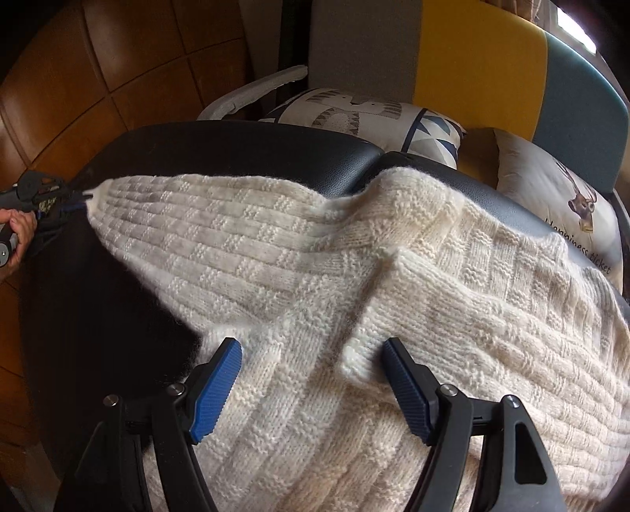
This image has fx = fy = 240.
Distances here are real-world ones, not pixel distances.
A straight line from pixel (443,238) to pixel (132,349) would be 9.4in long.
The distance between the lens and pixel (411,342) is 4.5in.
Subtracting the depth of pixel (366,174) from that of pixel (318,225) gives -2.0in.
